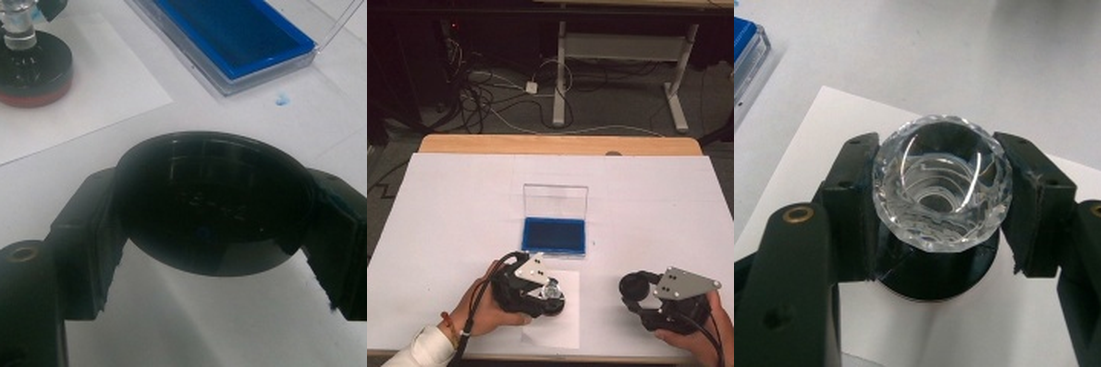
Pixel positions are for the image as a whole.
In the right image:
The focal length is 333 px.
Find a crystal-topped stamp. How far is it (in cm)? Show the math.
Pixel: (942, 190)
Endpoints: (872, 185), (1011, 185)
Size in the image = 1011 - 872 = 139 px
Physical size ≈ 3.7 cm
Depth = focal length × physical size / size in the image = 333 × 3.7 / 139 = 8.9 cm
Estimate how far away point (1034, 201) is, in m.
0.078
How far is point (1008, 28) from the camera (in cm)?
18.2
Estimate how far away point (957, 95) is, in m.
0.164
